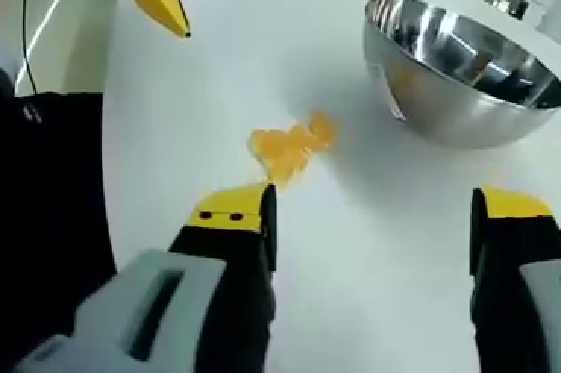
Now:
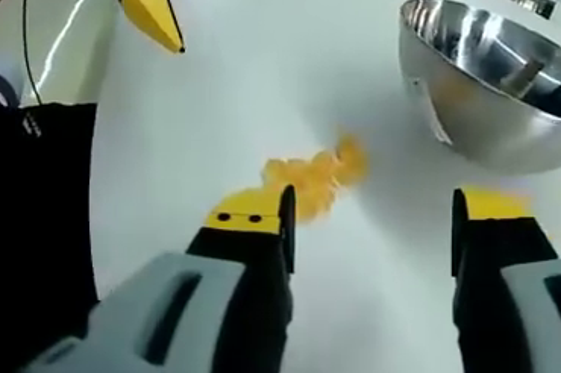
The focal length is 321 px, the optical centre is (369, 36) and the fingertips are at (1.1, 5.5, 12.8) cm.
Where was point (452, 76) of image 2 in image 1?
[408, 64]
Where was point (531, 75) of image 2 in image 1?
[481, 65]
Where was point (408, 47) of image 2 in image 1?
[370, 40]
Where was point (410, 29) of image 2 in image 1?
[373, 25]
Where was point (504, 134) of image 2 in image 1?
[453, 114]
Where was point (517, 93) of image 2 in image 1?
[469, 81]
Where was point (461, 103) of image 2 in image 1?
[415, 87]
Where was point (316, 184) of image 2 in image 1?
[292, 152]
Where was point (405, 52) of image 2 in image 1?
[368, 43]
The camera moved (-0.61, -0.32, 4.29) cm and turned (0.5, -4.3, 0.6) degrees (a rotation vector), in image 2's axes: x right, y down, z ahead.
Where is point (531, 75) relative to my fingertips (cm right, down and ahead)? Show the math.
In image 1: (481, 65)
Lens distortion: too large to triangulate
Depth by eye ≈ 26.4 cm
Right of the camera ≈ 14.7 cm
Down from the camera ≈ 3.5 cm
Offset = (right, down, depth) - fingertips = (14.7, 3.5, 26.4) - (1.1, 5.5, 12.8) = (13.6, -2.0, 13.6) cm
Would the fingertips close on that exact spot? no
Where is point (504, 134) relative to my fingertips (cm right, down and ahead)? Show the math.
In image 1: (453, 114)
Lens distortion: too large to triangulate
Depth by eye ≈ 15.8 cm
Right of the camera ≈ 7.3 cm
Down from the camera ≈ 5.3 cm
Offset = (right, down, depth) - fingertips = (7.3, 5.3, 15.8) - (1.1, 5.5, 12.8) = (6.2, -0.2, 3.0) cm
Would the fingertips close on that exact spot? no
